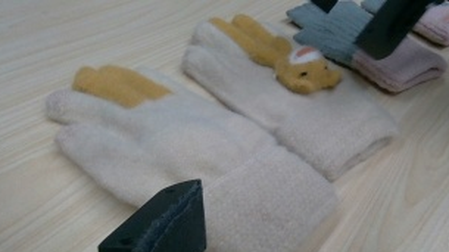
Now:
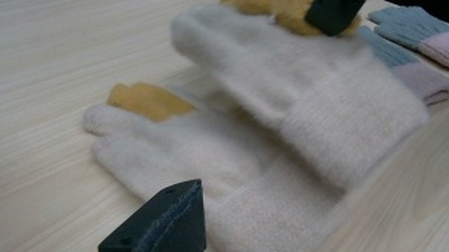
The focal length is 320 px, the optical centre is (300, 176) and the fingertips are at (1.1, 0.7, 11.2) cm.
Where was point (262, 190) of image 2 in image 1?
[244, 180]
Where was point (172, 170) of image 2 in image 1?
[145, 160]
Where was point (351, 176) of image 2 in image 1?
[330, 166]
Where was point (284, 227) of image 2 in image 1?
[268, 219]
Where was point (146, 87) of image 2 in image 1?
[116, 70]
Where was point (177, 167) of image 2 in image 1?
[150, 157]
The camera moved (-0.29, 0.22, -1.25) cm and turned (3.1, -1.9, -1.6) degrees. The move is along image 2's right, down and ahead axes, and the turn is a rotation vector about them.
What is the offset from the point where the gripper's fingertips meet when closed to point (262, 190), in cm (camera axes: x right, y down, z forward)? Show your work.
In image 1: (244, 180)
Lens distortion: small
With the camera's turn undone = (244, 180) rotated by (-3.1, 1.9, 1.6) degrees = (254, 196)
Disparity in x = 254 - 262 = -8 px, too small to triangulate
Depth by eye ≈ 19.2 cm
Right of the camera = (x - centre x) * depth / focal length = (262 - 300) * 19.2 / 320 = -2.3 cm
Down from the camera = (y - centre y) * depth / focal length = (190 - 176) * 19.2 / 320 = 0.8 cm
From the fingertips = (right, down, depth) - fingertips = (-2.3, 0.8, 19.2) - (1.1, 0.7, 11.2) = (-3.4, 0.1, 8.0) cm
Would closing now pinch that exact spot? no
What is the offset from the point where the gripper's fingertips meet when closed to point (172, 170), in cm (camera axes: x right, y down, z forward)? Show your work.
In image 1: (145, 160)
Lens distortion: small, but the point shifts too little to triangulate reliably
Depth by eye ≈ 20.4 cm
Right of the camera = (x - centre x) * depth / focal length = (172 - 300) * 20.4 / 320 = -8.2 cm
Down from the camera = (y - centre y) * depth / focal length = (170 - 176) * 20.4 / 320 = -0.4 cm
From the fingertips = (right, down, depth) - fingertips = (-8.2, -0.4, 20.4) - (1.1, 0.7, 11.2) = (-9.3, -1.1, 9.2) cm
Would closing now pinch that exact spot? no
